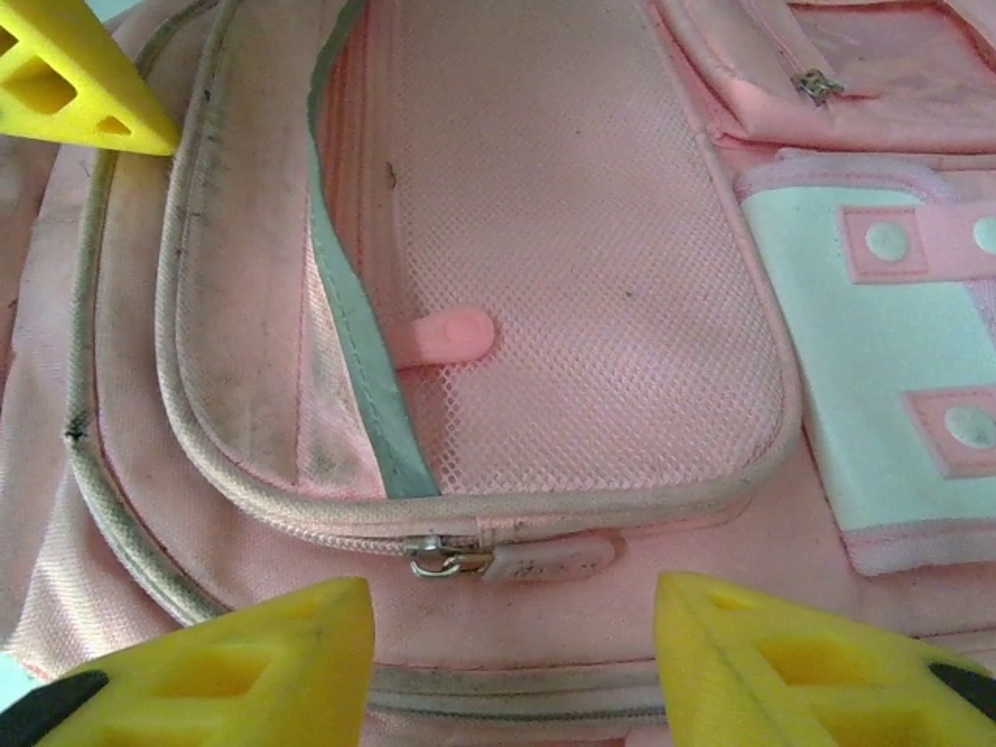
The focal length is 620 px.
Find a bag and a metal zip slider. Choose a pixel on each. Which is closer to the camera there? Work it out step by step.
Bag: pixel (430, 330), depth ~ 14.2 cm
Metal zip slider: pixel (433, 559), depth ~ 12.1 cm
Compare the depths: 12.1 < 14.2
Answer: metal zip slider
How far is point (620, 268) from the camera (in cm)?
15.6
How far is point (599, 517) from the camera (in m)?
0.123
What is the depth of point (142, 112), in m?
0.144
